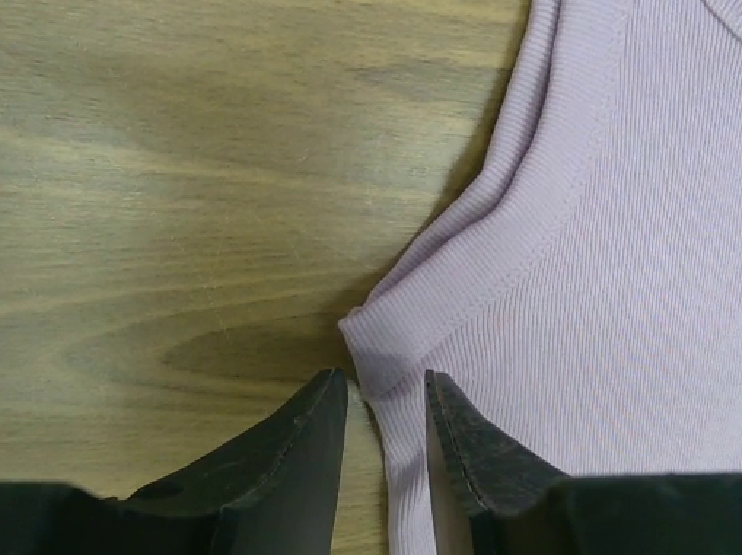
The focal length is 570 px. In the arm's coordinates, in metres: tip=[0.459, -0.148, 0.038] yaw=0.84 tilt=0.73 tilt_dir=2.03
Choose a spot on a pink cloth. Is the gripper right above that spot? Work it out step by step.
Pink cloth: pixel (640, 289)
Going straight down, the gripper lands at: (371, 367)
Error right in the picture: about 0.093 m
Error up in the picture: about 0.016 m
Picture right, in the arm's axes = (cos(yaw), sin(yaw)) = (cos(0.84), sin(0.84)) = (0.667, 0.745)
Picture up, in the arm's axes = (-sin(yaw), cos(yaw)) = (-0.745, 0.667)
Move = error right * picture right + error up * picture up = 0.093 * (0.667, 0.745) + 0.016 * (-0.745, 0.667) = (0.050, 0.080) m
Goal = tip + move = (0.459, -0.148) + (0.050, 0.080) = (0.509, -0.068) m
Distance to move = sqrt(0.050^2 + 0.080^2) = 0.094 m
Lined up (within 0.02 m)? 0.094 >= 0.02, so no
